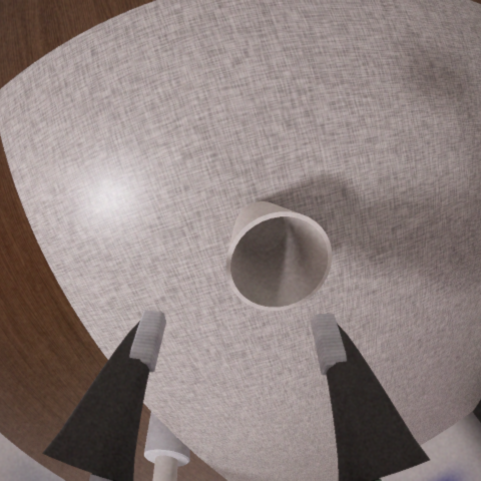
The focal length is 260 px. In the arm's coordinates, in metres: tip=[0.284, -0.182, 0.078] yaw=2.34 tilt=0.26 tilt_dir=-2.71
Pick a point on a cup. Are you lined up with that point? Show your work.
Cup: at (277, 257)
Where the gripper would land: (231, 267)
Offset right in the picture ≈ 0.043 m
Offset up in the picture ≈ -0.017 m (as if seen from straight overhead; perspective puts the point's pixel above the landing spot)
Picture right, in the arm's axes = (cos(yaw), sin(yaw)) = (cos(2.34), sin(2.34)) = (-0.696, 0.718)
Picture up, in the arm's axes = (-sin(yaw), cos(yaw)) = (-0.718, -0.696)
Move = offset right · picture right + offset up · picture up = 0.043 · (-0.696, 0.718) + (-0.017) · (-0.718, -0.696) = (-0.018, 0.043) m
Target = tip + move = (0.284, -0.182) + (-0.018, 0.043) = (0.266, -0.139) m
Length of the move = √((-0.018)² + 0.043²) = 0.047 m
Lined up (within 0.02 m)? 0.047 ≥ 0.02, so no
